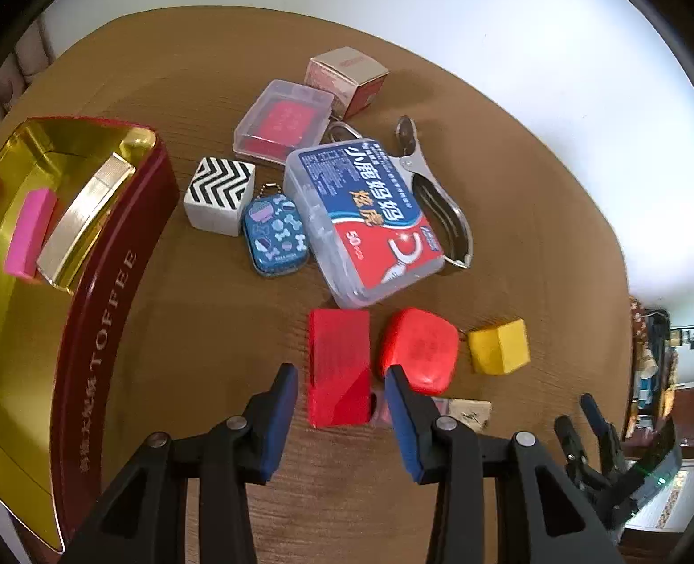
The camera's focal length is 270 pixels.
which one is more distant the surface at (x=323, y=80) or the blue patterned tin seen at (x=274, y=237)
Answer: Probably the surface at (x=323, y=80).
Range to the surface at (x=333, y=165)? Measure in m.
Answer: Roughly 0.136 m from the viewpoint.
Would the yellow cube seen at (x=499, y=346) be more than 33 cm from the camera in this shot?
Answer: nope
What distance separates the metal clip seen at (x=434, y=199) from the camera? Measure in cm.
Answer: About 18.2 cm.
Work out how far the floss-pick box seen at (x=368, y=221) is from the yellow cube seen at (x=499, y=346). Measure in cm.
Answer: Roughly 11.8 cm in a straight line.
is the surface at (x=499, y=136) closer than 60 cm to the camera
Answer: yep
